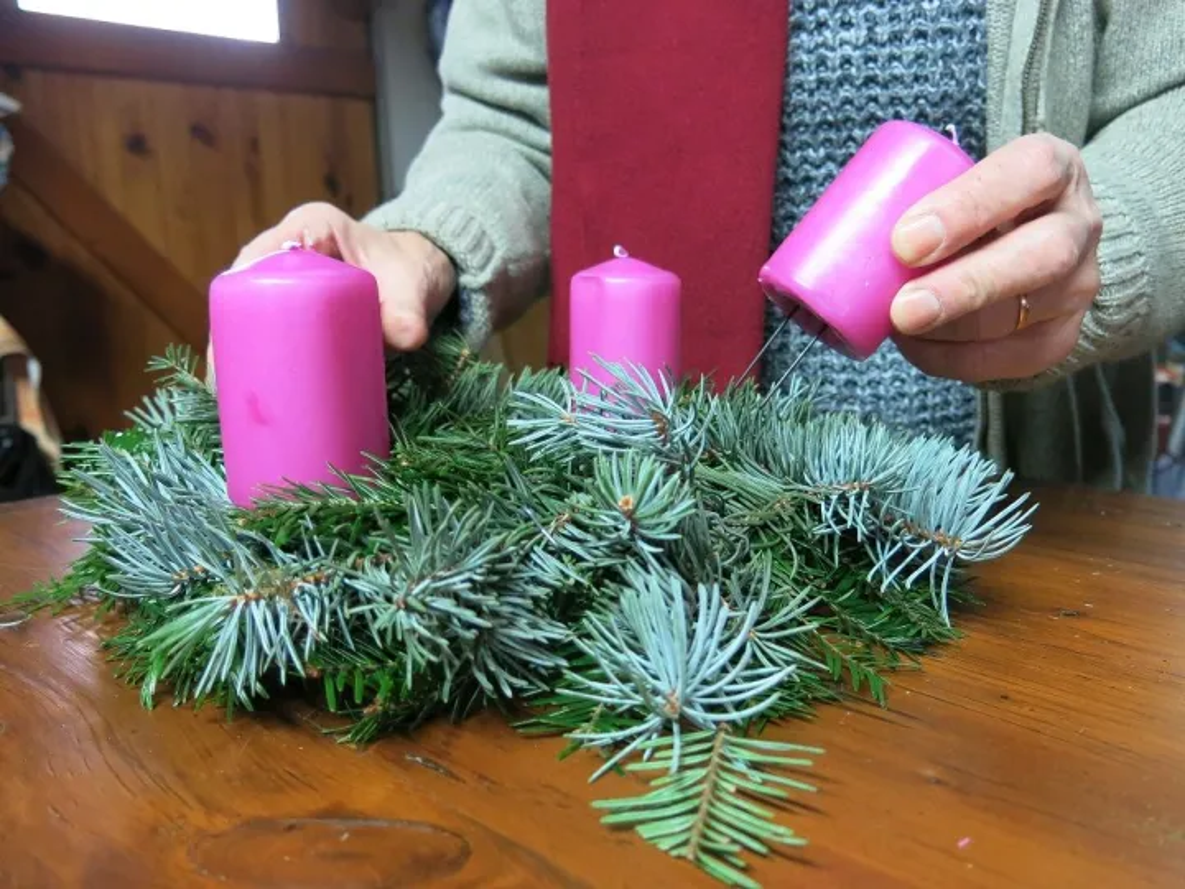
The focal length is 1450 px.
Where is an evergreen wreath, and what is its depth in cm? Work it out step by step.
Position in the image: (552, 577)
Edges: (33, 593), (963, 593)
Size in the image = 963 - 33 = 930 px
Actual size ≈ 31.5 cm
Distance = focal length * actual size / size in the image = 1450 * 31.5 / 930 = 49.1 cm
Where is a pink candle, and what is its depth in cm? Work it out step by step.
Position in the image: (297, 372)
Edges: (297, 247), (297, 481)
Size in the image = 481 - 247 = 234 px
Actual size ≈ 8.4 cm
Distance = focal length * actual size / size in the image = 1450 * 8.4 / 234 = 52.1 cm
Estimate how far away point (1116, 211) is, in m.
0.68
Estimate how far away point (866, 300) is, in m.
0.54
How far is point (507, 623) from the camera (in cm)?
46.5
